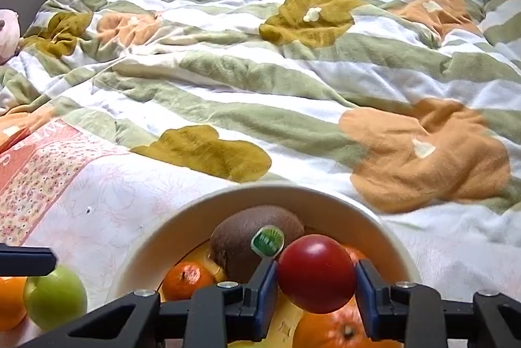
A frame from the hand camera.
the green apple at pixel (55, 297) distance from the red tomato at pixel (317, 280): 201 mm
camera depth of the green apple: 210 mm
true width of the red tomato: 30 mm
